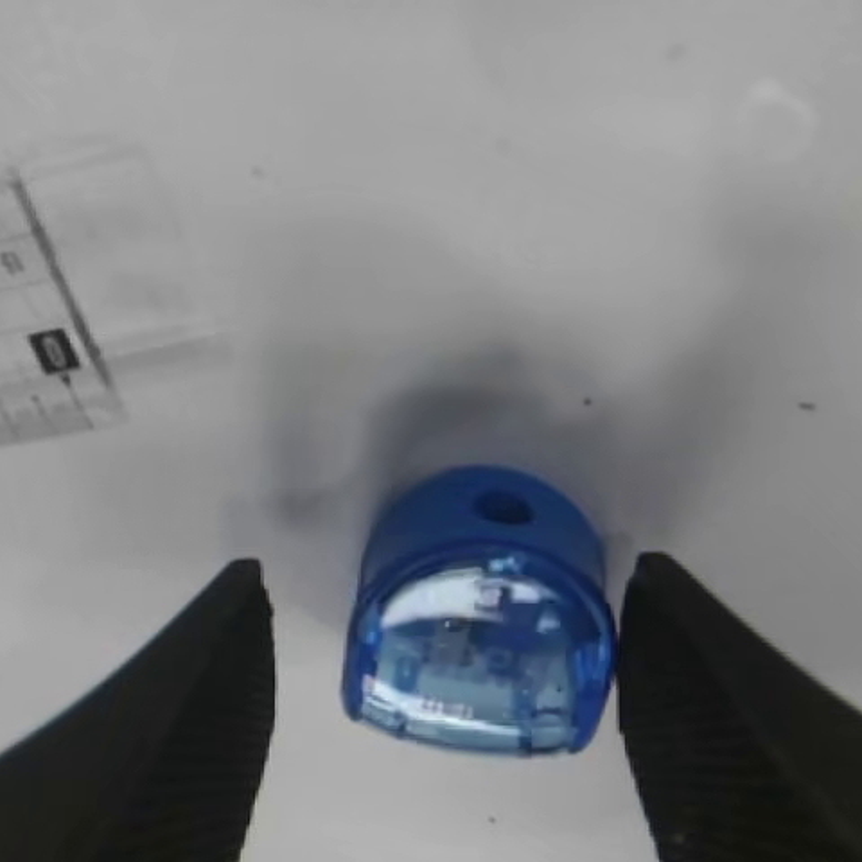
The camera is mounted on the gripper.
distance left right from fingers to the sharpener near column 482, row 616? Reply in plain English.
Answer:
Should be 0.5 centimeters right.
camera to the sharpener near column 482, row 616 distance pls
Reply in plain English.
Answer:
The sharpener near column 482, row 616 sits about 11.5 centimeters away.
